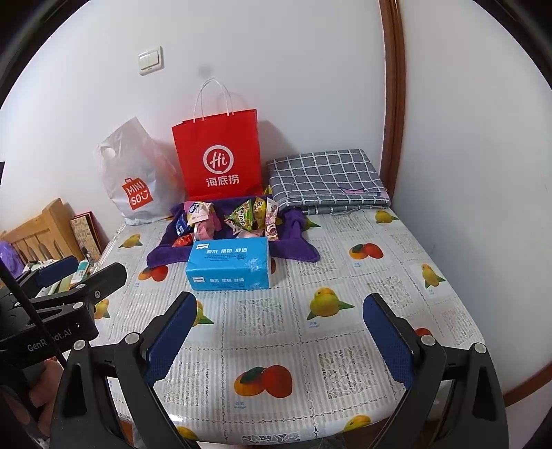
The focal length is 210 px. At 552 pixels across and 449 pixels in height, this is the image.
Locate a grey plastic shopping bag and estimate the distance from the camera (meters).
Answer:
(135,176), 0.475 meters

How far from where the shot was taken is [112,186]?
1.597ft

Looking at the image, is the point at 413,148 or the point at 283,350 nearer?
the point at 283,350

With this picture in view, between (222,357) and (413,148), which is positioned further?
(413,148)

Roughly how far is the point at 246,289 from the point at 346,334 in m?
0.198

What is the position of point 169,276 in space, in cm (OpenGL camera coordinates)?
(-24.3, -9.1, -41.5)

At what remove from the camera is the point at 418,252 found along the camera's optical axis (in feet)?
1.402

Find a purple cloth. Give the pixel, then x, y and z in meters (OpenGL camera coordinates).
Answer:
[297, 242], at (0.034, -0.015, -0.435)

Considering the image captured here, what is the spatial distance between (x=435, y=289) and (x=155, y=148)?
0.782 m

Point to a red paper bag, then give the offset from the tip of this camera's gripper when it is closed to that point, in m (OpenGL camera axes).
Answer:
(217, 154), offset (-0.168, 0.251, -0.390)

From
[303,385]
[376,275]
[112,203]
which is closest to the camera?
[303,385]

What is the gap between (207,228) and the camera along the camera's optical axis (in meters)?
0.462

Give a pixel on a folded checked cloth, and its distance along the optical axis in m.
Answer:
[326,178], 0.622 m

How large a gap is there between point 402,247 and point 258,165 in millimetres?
430

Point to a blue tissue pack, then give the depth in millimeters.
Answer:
[229, 264], 360 millimeters

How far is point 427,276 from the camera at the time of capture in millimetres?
367

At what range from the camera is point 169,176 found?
548mm

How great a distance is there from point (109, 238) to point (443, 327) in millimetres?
1220

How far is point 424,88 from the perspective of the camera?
1.355ft

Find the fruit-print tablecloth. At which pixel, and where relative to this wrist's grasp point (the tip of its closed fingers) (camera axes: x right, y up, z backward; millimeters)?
(276, 342), offset (-7, -130, -171)

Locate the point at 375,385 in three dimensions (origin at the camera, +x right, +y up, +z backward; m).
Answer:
(0.137, -0.218, -0.229)

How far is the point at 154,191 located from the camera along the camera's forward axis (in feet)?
1.712

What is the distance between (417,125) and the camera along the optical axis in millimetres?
507
